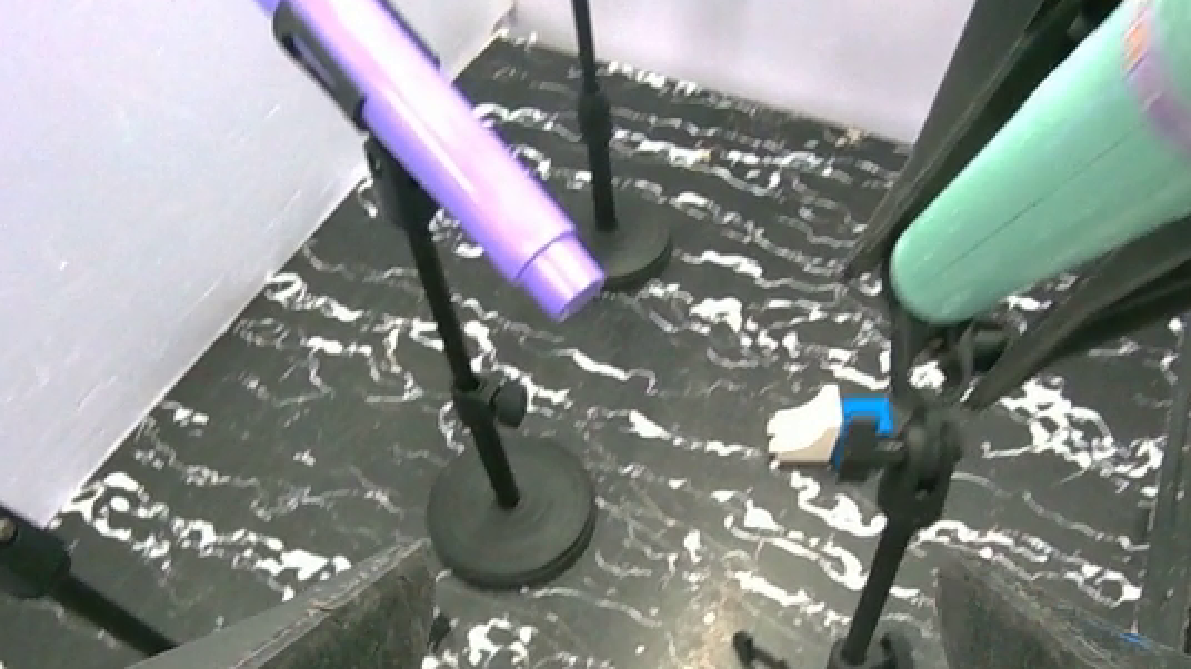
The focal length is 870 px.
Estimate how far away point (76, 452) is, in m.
0.60
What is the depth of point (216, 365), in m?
0.67
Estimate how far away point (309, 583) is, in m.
0.57
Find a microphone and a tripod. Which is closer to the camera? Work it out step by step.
Microphone: at (334, 21), depth ≈ 30.6 cm
Tripod: at (505, 532), depth ≈ 57.6 cm
Depths: 30.6 < 57.6
Answer: microphone
